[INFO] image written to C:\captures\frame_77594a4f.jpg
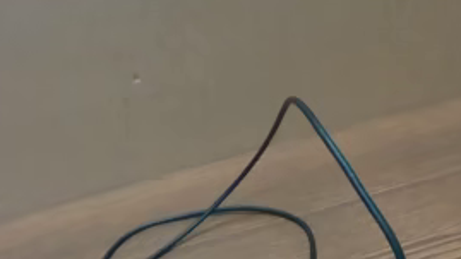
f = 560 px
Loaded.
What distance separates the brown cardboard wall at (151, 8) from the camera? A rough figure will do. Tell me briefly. Looks like 58 cm.
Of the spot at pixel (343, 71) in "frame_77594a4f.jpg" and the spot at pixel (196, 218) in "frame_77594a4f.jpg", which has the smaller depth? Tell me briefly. The spot at pixel (196, 218) in "frame_77594a4f.jpg", it seems.
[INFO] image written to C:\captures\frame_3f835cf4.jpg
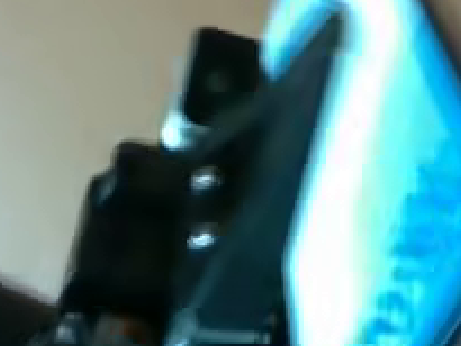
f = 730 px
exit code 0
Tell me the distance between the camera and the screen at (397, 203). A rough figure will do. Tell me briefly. Roughly 12 cm from the viewpoint.
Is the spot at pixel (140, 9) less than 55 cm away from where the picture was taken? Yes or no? No.
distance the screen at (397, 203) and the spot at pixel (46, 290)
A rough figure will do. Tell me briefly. About 89 cm, straight-line.
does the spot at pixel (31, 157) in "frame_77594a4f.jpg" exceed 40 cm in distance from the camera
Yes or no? Yes.
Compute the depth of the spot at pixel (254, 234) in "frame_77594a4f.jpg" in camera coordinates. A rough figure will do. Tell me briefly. Approximately 48 cm.
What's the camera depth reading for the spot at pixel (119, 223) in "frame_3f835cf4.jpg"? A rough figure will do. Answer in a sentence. That's 21 cm.
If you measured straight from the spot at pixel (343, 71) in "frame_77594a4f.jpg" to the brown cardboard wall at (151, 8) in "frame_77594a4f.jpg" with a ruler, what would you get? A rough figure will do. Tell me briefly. ~22 cm
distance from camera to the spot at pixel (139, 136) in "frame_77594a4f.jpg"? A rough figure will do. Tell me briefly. Depth: 62 cm.
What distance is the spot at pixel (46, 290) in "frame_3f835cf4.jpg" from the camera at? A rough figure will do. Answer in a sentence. I'd say 96 cm.
